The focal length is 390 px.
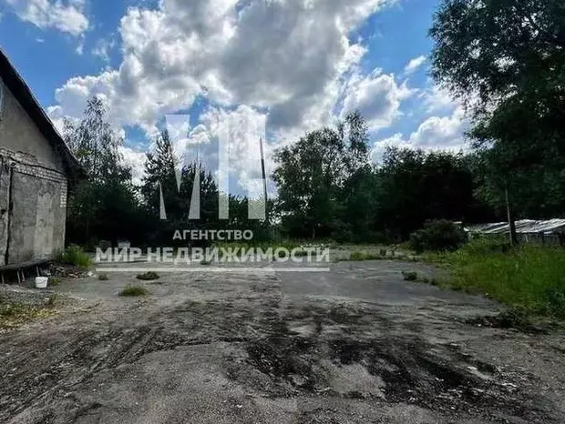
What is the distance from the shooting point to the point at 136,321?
5388 mm

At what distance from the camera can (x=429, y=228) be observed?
21687 millimetres

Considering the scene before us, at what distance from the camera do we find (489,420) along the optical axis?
3.12 meters

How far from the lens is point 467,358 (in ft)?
15.0

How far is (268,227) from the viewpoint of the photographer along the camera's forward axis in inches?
1174

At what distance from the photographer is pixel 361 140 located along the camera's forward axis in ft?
123

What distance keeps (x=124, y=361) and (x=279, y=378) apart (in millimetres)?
1568

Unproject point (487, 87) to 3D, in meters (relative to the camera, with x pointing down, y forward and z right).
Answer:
(-4.03, 13.81, 6.37)

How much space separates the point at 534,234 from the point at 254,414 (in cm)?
2404

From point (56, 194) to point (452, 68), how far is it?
43.0 feet

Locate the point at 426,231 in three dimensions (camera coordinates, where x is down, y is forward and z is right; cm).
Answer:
(97, 2182, 710)

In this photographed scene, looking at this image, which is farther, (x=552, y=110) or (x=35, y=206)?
(x=552, y=110)

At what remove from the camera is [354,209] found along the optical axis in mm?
34023

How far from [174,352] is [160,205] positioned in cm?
2153

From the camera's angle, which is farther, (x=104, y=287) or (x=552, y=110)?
(x=552, y=110)

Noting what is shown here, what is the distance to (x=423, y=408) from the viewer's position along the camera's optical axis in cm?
324

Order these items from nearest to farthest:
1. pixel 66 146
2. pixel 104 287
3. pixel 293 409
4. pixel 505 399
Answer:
pixel 293 409
pixel 505 399
pixel 104 287
pixel 66 146

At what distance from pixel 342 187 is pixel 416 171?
20.0 feet

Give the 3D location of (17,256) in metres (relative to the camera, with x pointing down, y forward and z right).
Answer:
(1.10, 8.62, -6.58)

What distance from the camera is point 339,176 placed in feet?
121

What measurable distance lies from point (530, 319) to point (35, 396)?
22.3ft

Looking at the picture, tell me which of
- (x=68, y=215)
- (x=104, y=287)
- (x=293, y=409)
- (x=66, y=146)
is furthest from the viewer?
(x=68, y=215)

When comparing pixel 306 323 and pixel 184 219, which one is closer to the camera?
pixel 306 323
